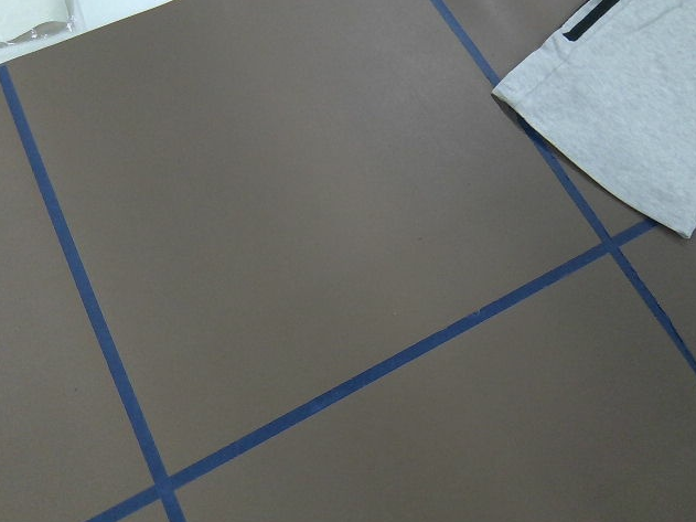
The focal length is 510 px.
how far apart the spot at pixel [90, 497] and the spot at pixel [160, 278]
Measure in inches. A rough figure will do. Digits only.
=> 6
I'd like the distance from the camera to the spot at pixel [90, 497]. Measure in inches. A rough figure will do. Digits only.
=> 14
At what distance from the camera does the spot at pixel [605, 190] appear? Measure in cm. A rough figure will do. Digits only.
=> 46
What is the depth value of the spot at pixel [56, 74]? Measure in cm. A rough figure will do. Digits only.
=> 47
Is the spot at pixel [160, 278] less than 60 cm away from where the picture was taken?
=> Yes.
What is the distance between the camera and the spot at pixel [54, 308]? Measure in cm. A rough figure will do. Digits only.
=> 40
